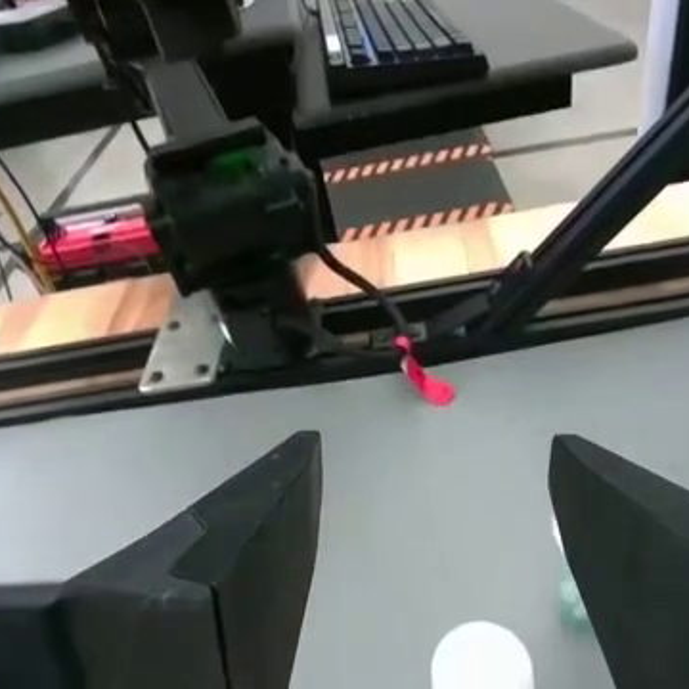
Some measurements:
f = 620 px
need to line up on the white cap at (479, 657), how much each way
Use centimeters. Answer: 2.0 centimeters to the right, 9.9 centimeters down.
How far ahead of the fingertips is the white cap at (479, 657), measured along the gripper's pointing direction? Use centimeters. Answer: 5.0 centimeters.
